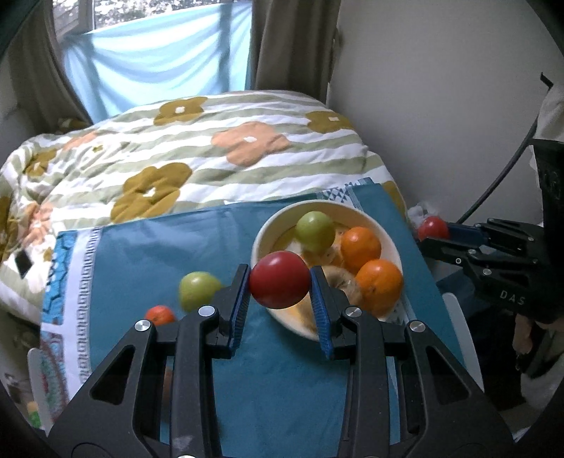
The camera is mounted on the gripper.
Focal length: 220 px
<question>Tell me how far into the scene the point at (359,321) sits, measured from the camera. Roughly is fine.</question>
<answer>~7 cm</answer>
<question>From the camera's point of view, which is nearer: the point at (139,208) or the point at (328,158)?</question>
<answer>the point at (139,208)</answer>
<question>Hey, which is nearer the camera, the point at (415,159) or the point at (287,239)?</question>
<answer>the point at (287,239)</answer>
<question>Looking at this photo, what's the depth of the point at (333,48)? Roughly is fine.</question>
<answer>~101 cm</answer>
<question>Distance of the point at (139,208) relative to the point at (333,48)? Roughly is fine.</question>
<answer>~132 cm</answer>
<question>Please estimate how far the point at (359,321) lies from the point at (415,159). Roughly is fine.</question>
<answer>~92 cm</answer>
<question>The point at (443,143) — depth? Roughly is fine.</question>
<answer>~61 cm</answer>
<question>Can you estimate how far the point at (328,158) is from the point at (287,239)? Roughly is fine.</question>
<answer>~52 cm</answer>
